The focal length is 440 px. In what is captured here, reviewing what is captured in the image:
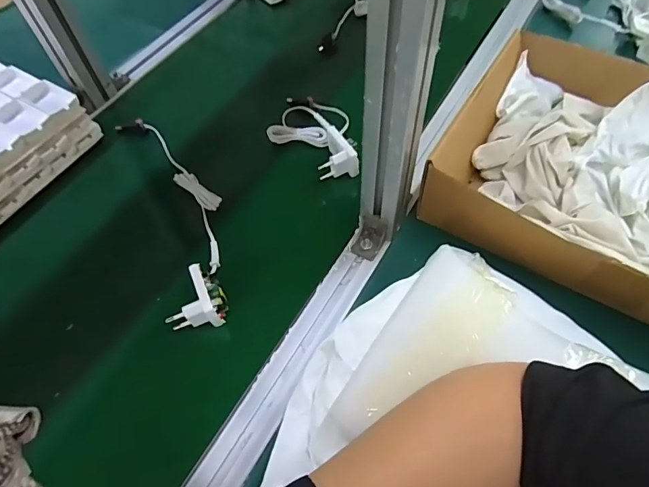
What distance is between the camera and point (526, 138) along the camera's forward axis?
0.503m

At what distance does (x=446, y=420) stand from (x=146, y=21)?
0.887 metres

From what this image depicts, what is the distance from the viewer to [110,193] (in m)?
0.621

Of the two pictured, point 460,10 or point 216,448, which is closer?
point 216,448

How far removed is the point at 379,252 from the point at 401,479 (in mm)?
273

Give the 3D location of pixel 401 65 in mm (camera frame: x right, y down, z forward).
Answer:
(54, -123, 311)

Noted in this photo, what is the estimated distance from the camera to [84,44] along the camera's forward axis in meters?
0.590

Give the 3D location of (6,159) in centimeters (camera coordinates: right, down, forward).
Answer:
(-35.5, -9.2, 51.5)

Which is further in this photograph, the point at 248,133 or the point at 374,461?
the point at 248,133

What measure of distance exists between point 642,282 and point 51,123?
632 millimetres

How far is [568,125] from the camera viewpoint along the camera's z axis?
1.649 feet

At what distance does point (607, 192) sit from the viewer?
45.8 cm

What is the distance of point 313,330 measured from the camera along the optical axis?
0.434 metres

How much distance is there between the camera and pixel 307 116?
1.889ft

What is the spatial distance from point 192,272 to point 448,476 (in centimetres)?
29.9

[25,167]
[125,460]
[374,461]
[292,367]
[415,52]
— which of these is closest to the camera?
[374,461]

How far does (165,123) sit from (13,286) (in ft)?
1.013

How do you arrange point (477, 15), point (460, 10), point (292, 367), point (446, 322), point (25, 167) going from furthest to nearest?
point (477, 15) > point (460, 10) > point (25, 167) > point (292, 367) > point (446, 322)

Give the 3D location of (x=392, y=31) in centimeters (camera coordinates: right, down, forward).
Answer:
(4.5, -13.9, 29.7)

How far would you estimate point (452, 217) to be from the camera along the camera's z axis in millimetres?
452

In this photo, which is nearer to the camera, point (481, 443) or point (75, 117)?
point (481, 443)

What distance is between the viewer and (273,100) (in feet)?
2.051

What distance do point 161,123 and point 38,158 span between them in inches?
7.69
